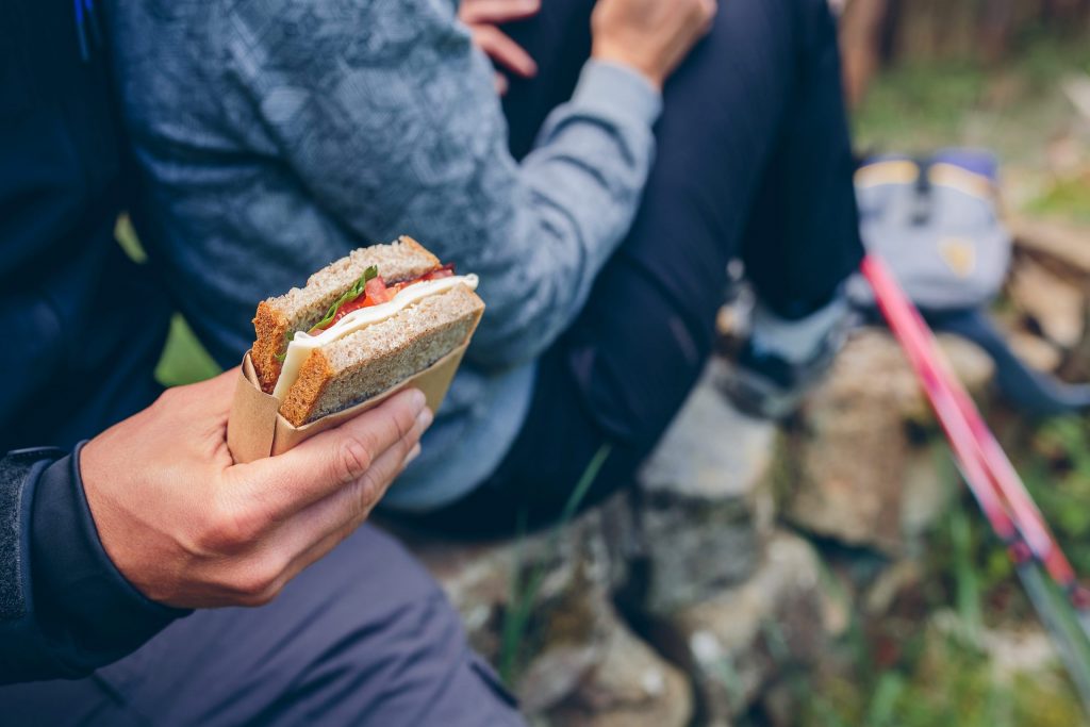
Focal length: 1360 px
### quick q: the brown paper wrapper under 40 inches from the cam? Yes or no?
yes

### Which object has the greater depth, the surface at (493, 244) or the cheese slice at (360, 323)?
the surface at (493, 244)

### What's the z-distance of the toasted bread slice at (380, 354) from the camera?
roughly 22.8 inches

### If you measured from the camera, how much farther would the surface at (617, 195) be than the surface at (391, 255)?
roughly 7.9 inches

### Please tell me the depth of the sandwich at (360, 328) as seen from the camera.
roughly 23.0 inches

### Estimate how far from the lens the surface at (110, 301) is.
roughly 27.8 inches

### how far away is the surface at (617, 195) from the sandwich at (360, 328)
roughly 10.7 inches

